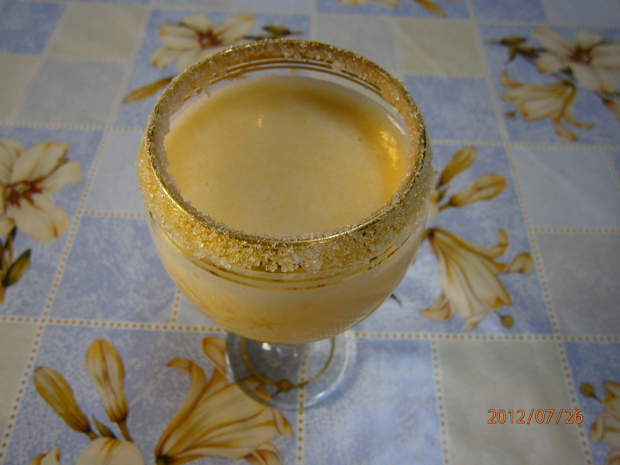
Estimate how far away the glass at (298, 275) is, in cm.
14.6
